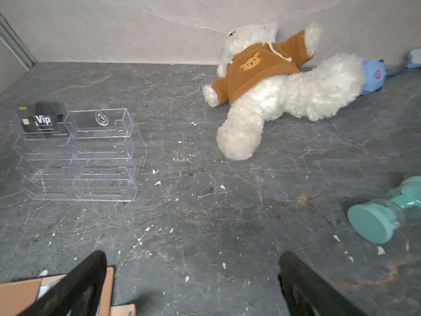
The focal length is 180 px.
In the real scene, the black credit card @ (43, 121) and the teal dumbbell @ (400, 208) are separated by 20.5 in, point to point.
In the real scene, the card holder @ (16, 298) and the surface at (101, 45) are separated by 23.8 in, point to point.
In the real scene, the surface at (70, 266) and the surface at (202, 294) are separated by 7.5 in, point to point.
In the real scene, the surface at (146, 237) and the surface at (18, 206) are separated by 10.0 in, point to point.
